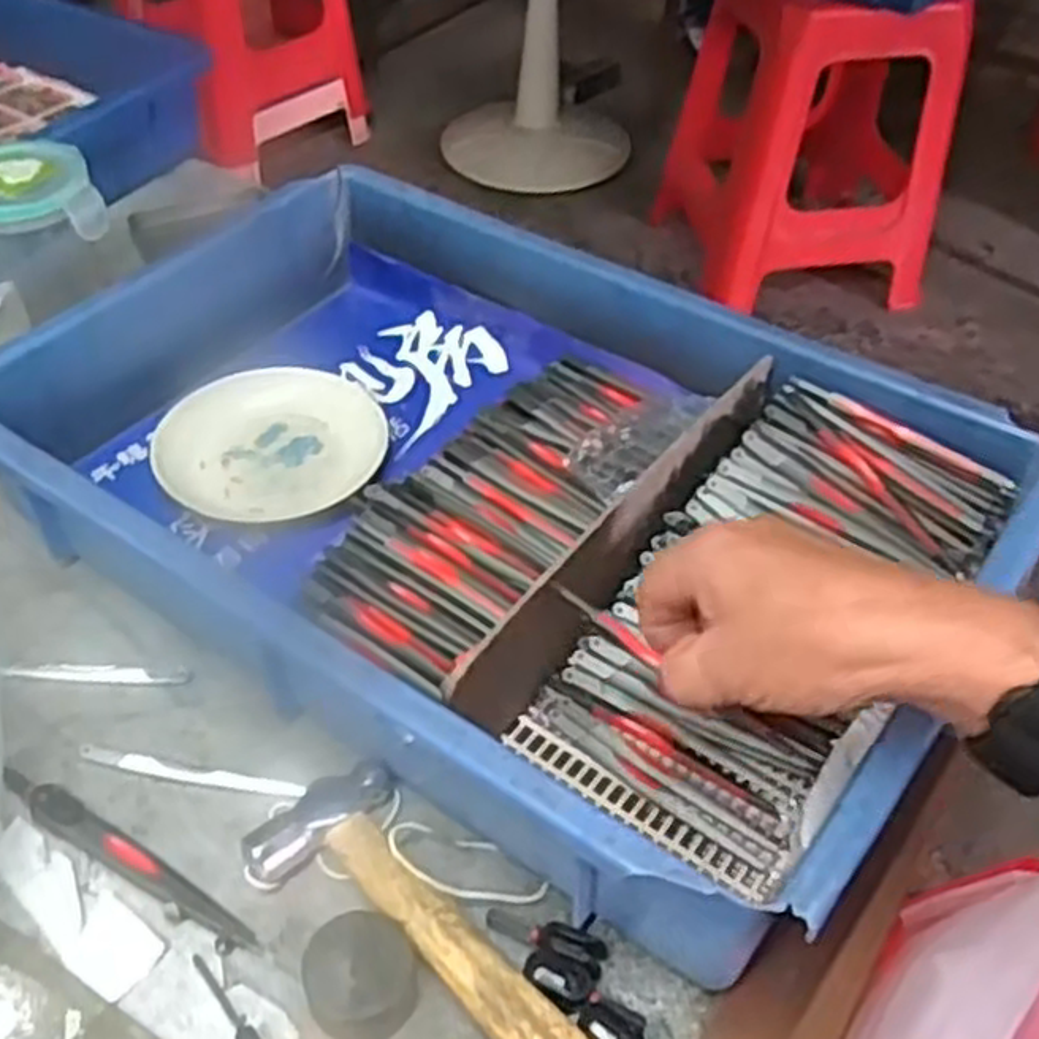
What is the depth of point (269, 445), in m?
0.574
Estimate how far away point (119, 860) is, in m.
0.412
